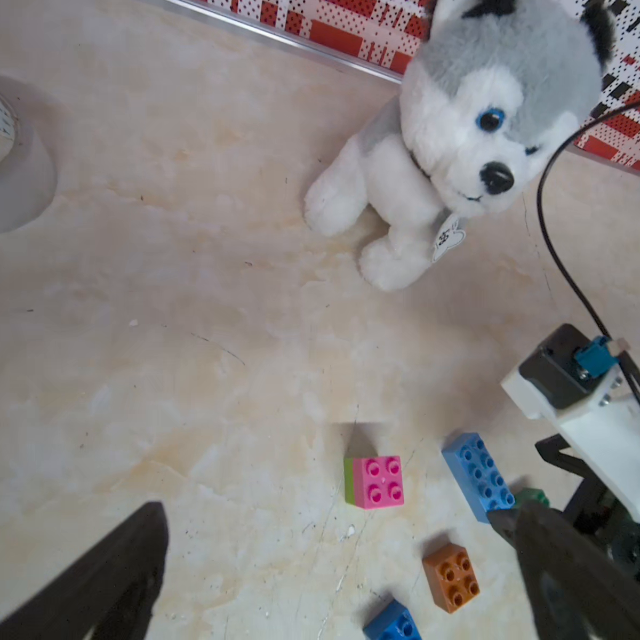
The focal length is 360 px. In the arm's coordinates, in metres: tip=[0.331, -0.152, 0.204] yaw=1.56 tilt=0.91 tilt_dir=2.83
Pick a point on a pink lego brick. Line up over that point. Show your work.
Pink lego brick: pixel (374, 489)
Where the gripper would land: (246, 489)
Offset right in the image: about 0.083 m
Offset up in the image: about 0.001 m
Image right, in the arm's axes = (cos(yaw), sin(yaw)) = (cos(1.56), sin(1.56)) = (0.011, 1.000)
Image up, in the arm's axes = (-sin(yaw), cos(yaw)) = (-1.000, 0.011)
Move = offset right * image right + offset up * image up = 0.083 * (0.011, 1.000) + 0.001 * (-1.000, 0.011) = (0.000, 0.083) m
New position = tip + move = (0.331, -0.152) + (0.000, 0.083) = (0.331, -0.069) m
Length of the move = sqrt(0.000^2 + 0.083^2) = 0.083 m
Already lined up (within 0.02 m)? 0.083 >= 0.02, so no
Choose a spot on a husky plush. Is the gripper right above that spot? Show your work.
Husky plush: pixel (442, 161)
Where the gripper would land: (246, 489)
Offset right in the image: about 0.085 m
Offset up in the image: about 0.182 m
Image right, in the arm's axes = (cos(yaw), sin(yaw)) = (cos(1.56), sin(1.56)) = (0.011, 1.000)
Image up, in the arm's axes = (-sin(yaw), cos(yaw)) = (-1.000, 0.011)
Move = offset right * image right + offset up * image up = 0.085 * (0.011, 1.000) + 0.182 * (-1.000, 0.011) = (-0.181, 0.087) m
New position = tip + move = (0.331, -0.152) + (-0.181, 0.087) = (0.150, -0.065) m
Length of the move = sqrt((-0.181)^2 + 0.087^2) = 0.201 m
Lined up (within 0.02 m)? 0.201 >= 0.02, so no
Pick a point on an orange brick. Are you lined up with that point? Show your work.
Orange brick: pixel (446, 565)
Where the gripper would land: (246, 489)
Offset right in the image: about 0.153 m
Offset up in the image: about -0.051 m
Image right, in the arm's axes = (cos(yaw), sin(yaw)) = (cos(1.56), sin(1.56)) = (0.011, 1.000)
Image up, in the arm's axes = (-sin(yaw), cos(yaw)) = (-1.000, 0.011)
Move = offset right * image right + offset up * image up = 0.153 * (0.011, 1.000) + (-0.051) * (-1.000, 0.011) = (0.053, 0.152) m
New position = tip + move = (0.331, -0.152) + (0.053, 0.152) = (0.384, 0.000) m
Length of the move = sqrt(0.053^2 + 0.152^2) = 0.161 m
Lined up (within 0.02 m)? 0.161 >= 0.02, so no
